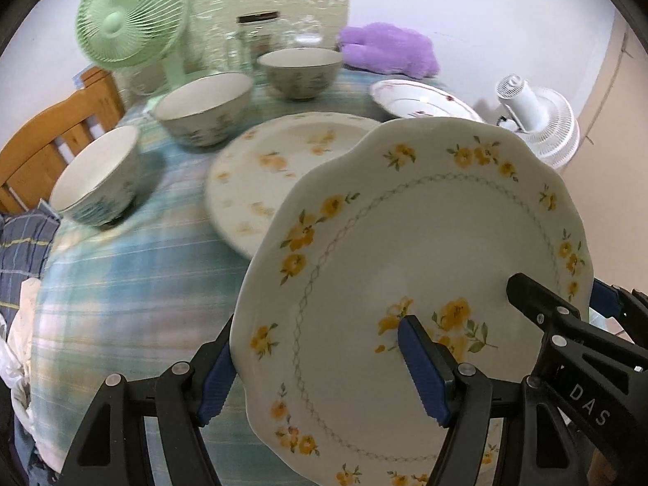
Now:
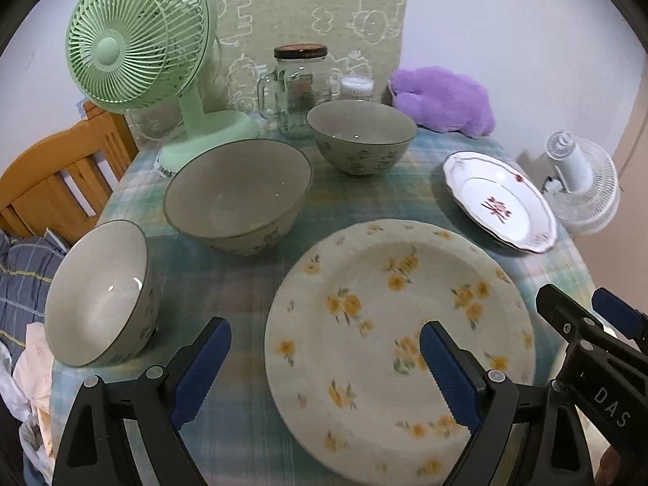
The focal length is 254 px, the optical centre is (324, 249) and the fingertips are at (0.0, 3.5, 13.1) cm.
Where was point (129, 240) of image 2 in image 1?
[124, 137]
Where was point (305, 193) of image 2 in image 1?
[246, 93]
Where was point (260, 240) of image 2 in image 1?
[215, 120]
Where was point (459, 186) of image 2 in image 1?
[387, 102]
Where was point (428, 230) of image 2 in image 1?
[344, 116]
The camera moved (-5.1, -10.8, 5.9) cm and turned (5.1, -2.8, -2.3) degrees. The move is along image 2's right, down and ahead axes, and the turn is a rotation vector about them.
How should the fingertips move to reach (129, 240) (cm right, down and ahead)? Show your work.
Match in image 1: (124, 137)
Lens distortion: too large to triangulate
Depth by eye: about 15.8 cm
Right of the camera: about -15.5 cm
Down from the camera: about -0.7 cm
From the fingertips = (right, down, depth) - fingertips = (-15.5, -0.7, 15.8) - (0.0, 3.5, 13.1) = (-15.5, -4.2, 2.7) cm
Between the fingers? no
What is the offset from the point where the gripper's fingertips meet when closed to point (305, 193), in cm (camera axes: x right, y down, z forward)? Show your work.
Match in image 1: (246, 93)
Lens distortion: too large to triangulate
Depth by eye: about 18.1 cm
Right of the camera = (x - centre x) * depth / focal length = (305 - 324) * 18.1 / 254 = -1.4 cm
Down from the camera = (y - centre y) * depth / focal length = (193 - 249) * 18.1 / 254 = -4.0 cm
From the fingertips = (right, down, depth) - fingertips = (-1.4, -4.0, 18.1) - (0.0, 3.5, 13.1) = (-1.4, -7.5, 5.0) cm
Between the fingers? no
